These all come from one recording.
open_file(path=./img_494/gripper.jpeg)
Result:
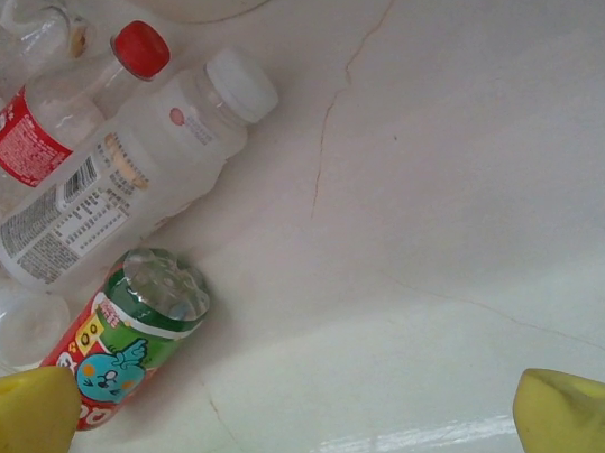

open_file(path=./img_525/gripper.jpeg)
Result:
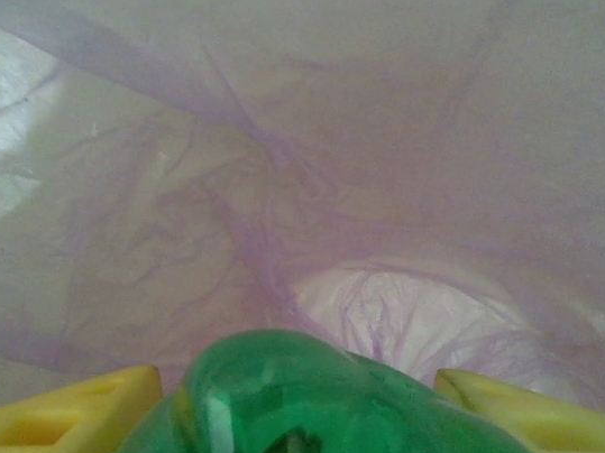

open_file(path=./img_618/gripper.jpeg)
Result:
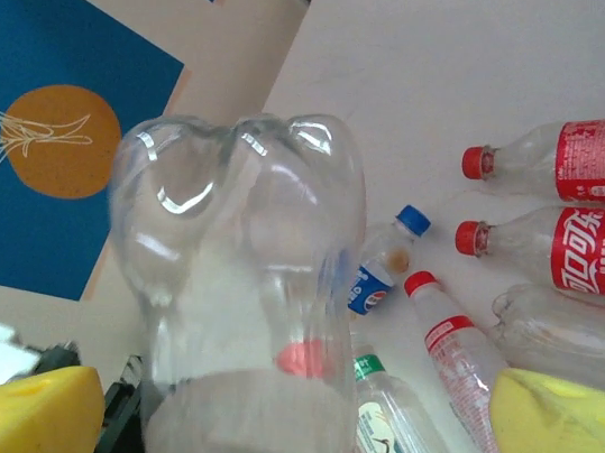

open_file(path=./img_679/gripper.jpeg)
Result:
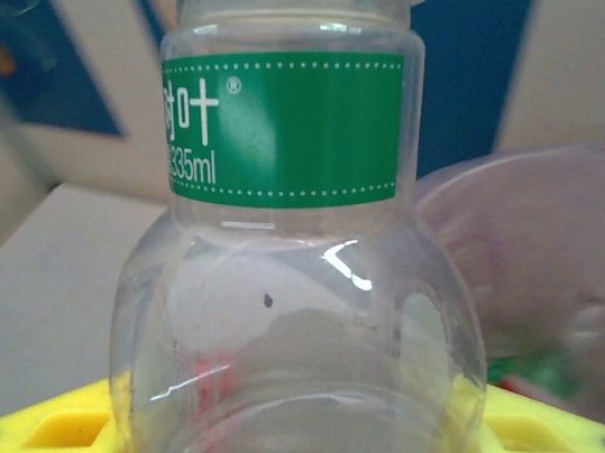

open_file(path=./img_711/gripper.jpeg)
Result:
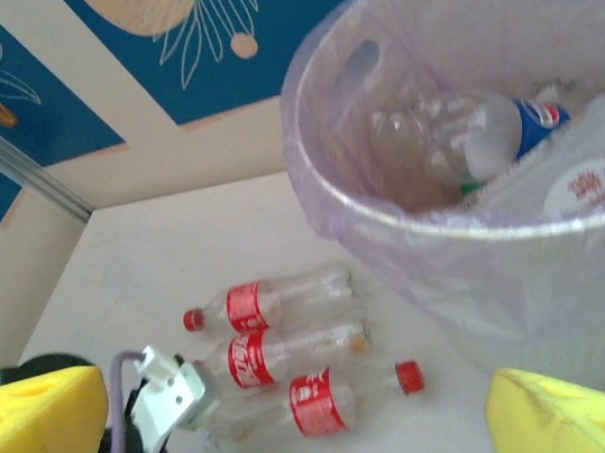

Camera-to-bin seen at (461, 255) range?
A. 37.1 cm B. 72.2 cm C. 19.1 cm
C.
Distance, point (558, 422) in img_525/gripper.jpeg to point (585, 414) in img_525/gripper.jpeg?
0.5 cm
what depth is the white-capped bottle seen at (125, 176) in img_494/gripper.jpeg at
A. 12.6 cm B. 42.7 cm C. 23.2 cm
C.
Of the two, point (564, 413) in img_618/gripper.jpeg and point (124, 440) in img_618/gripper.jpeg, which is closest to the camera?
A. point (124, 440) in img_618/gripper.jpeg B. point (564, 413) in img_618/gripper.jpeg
B.
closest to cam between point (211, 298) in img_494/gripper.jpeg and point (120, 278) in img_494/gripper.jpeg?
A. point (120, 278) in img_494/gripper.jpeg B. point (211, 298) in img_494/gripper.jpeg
A.
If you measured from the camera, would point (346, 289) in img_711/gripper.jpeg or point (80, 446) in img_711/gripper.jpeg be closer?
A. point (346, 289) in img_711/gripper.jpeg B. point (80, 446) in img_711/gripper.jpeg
B.
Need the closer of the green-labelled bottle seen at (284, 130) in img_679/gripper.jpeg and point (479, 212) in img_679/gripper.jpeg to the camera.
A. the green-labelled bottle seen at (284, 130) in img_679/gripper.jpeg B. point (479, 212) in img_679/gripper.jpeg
A.
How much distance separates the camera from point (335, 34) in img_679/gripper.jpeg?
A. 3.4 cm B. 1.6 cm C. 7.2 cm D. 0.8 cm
C.
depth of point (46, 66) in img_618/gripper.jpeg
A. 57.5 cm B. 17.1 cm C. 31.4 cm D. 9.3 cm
A.
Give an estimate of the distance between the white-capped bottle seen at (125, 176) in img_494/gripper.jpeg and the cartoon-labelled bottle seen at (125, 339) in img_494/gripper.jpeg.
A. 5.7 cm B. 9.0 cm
B.
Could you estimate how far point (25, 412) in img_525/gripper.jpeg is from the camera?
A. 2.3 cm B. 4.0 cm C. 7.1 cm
C.
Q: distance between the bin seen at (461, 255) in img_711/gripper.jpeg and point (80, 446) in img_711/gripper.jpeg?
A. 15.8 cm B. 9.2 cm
A.
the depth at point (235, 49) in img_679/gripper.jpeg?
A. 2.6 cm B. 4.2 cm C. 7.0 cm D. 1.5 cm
C.
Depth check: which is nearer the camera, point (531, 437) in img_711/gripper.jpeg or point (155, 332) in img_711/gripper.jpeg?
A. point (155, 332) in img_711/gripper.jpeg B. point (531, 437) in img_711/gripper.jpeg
B.
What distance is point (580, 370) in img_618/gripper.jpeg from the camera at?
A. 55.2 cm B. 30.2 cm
B.
